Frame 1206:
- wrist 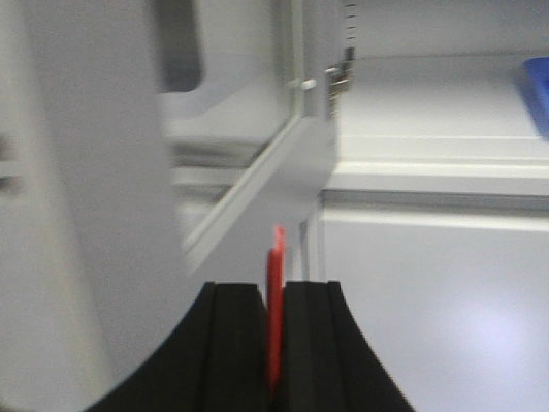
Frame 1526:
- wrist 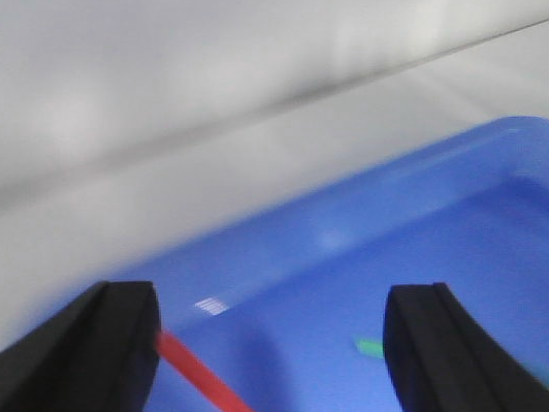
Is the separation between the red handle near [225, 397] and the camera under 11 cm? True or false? False.
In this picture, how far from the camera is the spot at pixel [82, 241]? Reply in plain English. The spot at pixel [82, 241] is at a depth of 31.1 cm.
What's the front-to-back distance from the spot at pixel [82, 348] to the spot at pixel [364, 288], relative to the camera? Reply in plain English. With the spot at pixel [82, 348] set to zero depth, the spot at pixel [364, 288] sits at 17.6 cm.
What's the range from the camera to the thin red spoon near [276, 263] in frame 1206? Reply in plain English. The thin red spoon near [276, 263] in frame 1206 is at a depth of 10.2 cm.
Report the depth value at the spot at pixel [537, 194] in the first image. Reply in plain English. Along the camera's viewing axis, the spot at pixel [537, 194] in the first image is 57.8 cm out.
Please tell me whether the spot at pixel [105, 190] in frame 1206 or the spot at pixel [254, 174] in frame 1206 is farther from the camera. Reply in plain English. Of the pair the spot at pixel [105, 190] in frame 1206 and the spot at pixel [254, 174] in frame 1206, the one farther out is the spot at pixel [254, 174] in frame 1206.
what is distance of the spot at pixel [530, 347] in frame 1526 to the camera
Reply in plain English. The image puts the spot at pixel [530, 347] in frame 1526 at a depth of 23.5 cm.
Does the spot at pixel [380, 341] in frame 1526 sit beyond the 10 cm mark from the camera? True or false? True.
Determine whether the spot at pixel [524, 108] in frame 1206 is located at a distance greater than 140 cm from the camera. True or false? False.
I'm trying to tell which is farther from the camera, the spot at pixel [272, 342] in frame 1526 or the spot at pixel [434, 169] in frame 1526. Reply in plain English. Of the spot at pixel [272, 342] in frame 1526 and the spot at pixel [434, 169] in frame 1526, the more remote from the camera is the spot at pixel [434, 169] in frame 1526.
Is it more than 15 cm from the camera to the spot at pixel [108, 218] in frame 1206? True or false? True.
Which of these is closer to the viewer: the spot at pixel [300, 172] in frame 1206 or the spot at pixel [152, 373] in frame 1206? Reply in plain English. In the comparison between the spot at pixel [300, 172] in frame 1206 and the spot at pixel [152, 373] in frame 1206, the closer to the camera is the spot at pixel [152, 373] in frame 1206.
